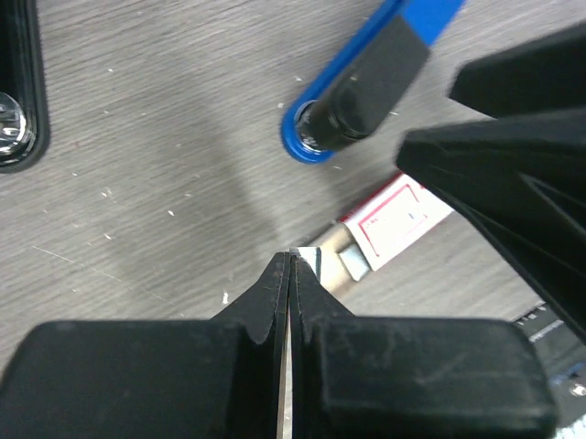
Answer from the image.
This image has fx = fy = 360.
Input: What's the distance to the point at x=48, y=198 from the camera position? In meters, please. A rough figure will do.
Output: 0.18 meters
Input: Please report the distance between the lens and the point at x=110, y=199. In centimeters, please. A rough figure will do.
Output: 19 centimeters
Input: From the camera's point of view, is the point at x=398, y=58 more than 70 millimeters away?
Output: Yep
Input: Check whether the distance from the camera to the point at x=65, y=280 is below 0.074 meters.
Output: Nope
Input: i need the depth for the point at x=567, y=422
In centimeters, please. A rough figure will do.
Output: 28 centimeters
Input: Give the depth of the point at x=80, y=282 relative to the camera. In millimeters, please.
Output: 188 millimeters
